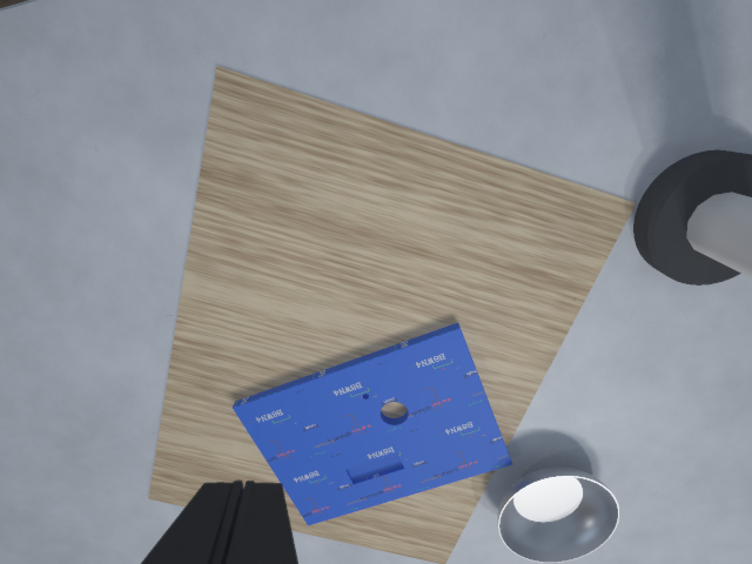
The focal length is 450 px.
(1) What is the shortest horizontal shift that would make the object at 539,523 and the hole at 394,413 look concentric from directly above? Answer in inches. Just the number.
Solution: 7
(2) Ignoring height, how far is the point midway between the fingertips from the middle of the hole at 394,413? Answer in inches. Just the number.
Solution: 6
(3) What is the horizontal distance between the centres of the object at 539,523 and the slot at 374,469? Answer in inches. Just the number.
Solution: 6
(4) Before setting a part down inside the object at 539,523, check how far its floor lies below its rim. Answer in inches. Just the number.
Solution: 1
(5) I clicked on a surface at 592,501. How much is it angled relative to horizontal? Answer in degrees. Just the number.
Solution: 37
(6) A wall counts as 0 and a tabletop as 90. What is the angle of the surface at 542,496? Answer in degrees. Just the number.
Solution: 90
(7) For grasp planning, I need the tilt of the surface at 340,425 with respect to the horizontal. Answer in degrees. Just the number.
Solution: 0
